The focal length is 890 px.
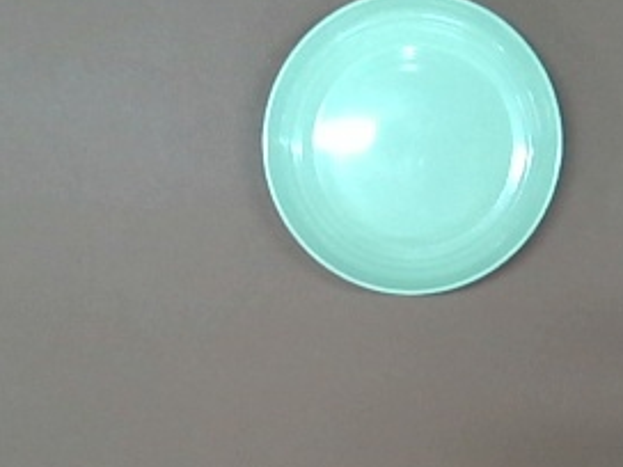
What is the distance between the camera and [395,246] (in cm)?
62.3

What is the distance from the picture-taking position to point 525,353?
2.026ft

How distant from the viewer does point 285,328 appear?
64.2 centimetres

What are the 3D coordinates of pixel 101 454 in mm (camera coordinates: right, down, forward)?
(-155, 165, 664)

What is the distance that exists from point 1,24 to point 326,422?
0.360 m

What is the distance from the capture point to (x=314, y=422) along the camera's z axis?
2.103 feet

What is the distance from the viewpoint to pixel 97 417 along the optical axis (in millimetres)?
664

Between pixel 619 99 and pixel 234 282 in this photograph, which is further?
pixel 234 282

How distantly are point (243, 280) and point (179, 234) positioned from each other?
0.056 m

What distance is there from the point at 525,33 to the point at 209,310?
29.3 cm

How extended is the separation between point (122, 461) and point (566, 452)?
1.077ft

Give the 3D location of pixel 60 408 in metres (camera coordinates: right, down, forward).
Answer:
(-0.185, 0.131, 0.667)

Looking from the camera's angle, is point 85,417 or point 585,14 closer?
point 585,14

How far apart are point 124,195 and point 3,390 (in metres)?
0.172

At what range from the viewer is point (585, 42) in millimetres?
607

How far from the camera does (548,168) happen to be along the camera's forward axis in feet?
1.954

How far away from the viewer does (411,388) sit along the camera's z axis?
2.067 ft

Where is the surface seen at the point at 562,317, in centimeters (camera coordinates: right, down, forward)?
(17.8, 5.9, 61.3)

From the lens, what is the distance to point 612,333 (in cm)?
60.8

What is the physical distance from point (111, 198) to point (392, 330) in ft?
0.727
